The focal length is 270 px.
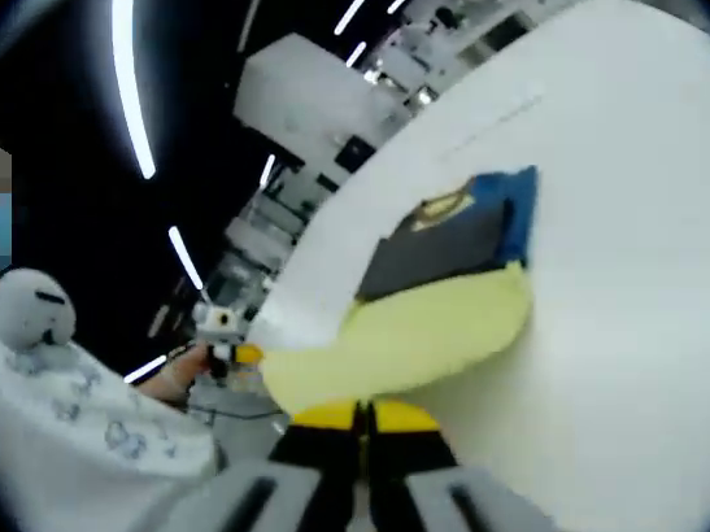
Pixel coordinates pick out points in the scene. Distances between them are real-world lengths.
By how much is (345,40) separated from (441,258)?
623.0 cm

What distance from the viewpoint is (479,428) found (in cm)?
17.9

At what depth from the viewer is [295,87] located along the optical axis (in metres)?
2.429

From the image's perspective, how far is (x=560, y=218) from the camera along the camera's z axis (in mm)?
222

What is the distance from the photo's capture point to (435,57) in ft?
5.964

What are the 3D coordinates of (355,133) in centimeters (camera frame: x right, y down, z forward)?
(-0.4, -144.8, 270.9)

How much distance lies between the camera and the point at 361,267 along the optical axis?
634 millimetres

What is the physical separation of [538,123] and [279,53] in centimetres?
329.9

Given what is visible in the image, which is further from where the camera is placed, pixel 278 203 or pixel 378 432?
pixel 278 203

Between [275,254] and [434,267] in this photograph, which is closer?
[434,267]

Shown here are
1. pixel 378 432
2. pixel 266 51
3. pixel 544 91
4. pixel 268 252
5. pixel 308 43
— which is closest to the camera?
pixel 378 432

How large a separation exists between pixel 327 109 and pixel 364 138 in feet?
1.681

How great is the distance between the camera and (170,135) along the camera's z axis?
2794 millimetres

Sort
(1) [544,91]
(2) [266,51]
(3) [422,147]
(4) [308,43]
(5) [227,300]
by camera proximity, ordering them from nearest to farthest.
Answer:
(1) [544,91] < (3) [422,147] < (2) [266,51] < (4) [308,43] < (5) [227,300]

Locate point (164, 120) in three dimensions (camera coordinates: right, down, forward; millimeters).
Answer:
(-2451, -1890, 2478)

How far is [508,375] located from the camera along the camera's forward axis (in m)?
0.189

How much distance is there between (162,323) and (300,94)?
541.9cm

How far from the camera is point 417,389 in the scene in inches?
10.65

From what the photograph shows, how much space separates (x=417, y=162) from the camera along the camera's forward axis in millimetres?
735

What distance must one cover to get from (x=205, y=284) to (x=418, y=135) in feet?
18.930

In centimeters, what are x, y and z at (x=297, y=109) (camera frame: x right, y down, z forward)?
(-65.2, -178.0, 267.9)

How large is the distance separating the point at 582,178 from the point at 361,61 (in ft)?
20.655
